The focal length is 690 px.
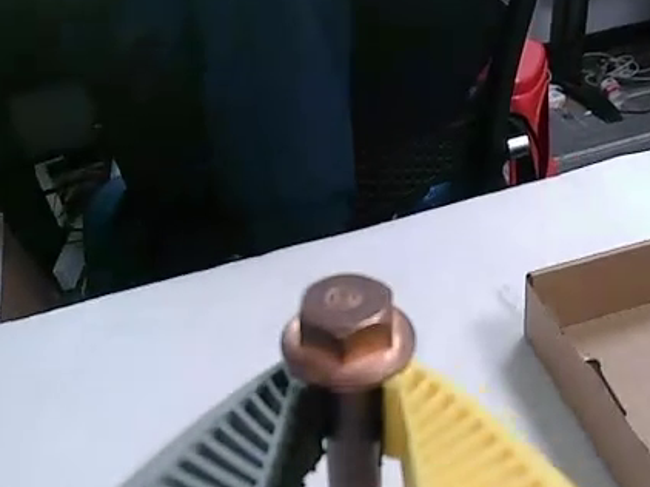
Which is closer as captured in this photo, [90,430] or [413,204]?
[90,430]

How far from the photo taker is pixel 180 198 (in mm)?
660

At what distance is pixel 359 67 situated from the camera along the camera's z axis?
1.969 feet

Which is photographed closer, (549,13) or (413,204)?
(413,204)

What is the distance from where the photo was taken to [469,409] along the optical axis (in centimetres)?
9.7

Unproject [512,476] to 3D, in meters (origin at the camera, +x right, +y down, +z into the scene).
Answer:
(0.023, 0.029, 0.085)

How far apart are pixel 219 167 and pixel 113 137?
0.448 feet

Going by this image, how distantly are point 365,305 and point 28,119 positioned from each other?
1.598 meters

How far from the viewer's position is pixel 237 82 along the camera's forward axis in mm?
514

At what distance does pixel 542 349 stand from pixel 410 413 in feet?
1.067

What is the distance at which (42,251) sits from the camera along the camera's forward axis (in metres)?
1.626

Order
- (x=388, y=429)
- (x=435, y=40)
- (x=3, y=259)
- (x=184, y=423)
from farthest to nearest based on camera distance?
(x=3, y=259)
(x=435, y=40)
(x=184, y=423)
(x=388, y=429)

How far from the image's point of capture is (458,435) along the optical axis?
9.3cm

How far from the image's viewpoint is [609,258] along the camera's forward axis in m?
0.400

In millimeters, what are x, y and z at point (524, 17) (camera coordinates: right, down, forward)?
(200, -227, 682)

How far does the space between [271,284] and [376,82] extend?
0.766 ft

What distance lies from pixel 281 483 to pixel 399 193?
72.7cm

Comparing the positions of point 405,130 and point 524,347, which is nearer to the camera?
point 524,347

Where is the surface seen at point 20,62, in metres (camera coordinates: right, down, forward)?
(-0.619, -0.371, 1.475)

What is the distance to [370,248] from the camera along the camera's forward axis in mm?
519

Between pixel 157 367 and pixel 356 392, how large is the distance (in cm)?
37.2

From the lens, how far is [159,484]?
0.088 metres

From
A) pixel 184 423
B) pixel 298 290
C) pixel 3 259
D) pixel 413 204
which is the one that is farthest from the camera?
pixel 3 259
